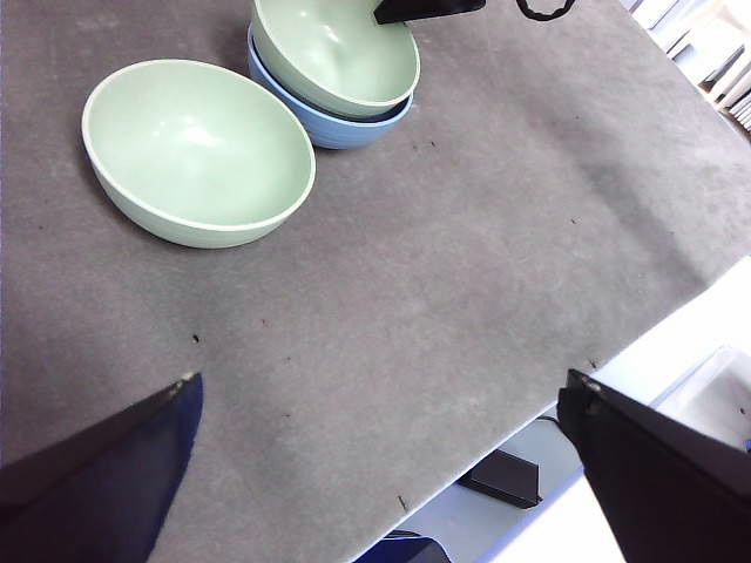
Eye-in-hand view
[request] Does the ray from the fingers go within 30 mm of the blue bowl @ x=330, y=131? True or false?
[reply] False.
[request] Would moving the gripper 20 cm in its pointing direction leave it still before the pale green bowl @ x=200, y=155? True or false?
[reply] True.
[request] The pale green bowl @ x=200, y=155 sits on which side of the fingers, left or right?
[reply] Left.
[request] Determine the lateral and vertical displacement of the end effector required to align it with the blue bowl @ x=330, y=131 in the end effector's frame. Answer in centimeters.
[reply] Left: 4.1 cm / up: 3.7 cm.
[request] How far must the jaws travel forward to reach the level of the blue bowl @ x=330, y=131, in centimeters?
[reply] ~30.2 cm.
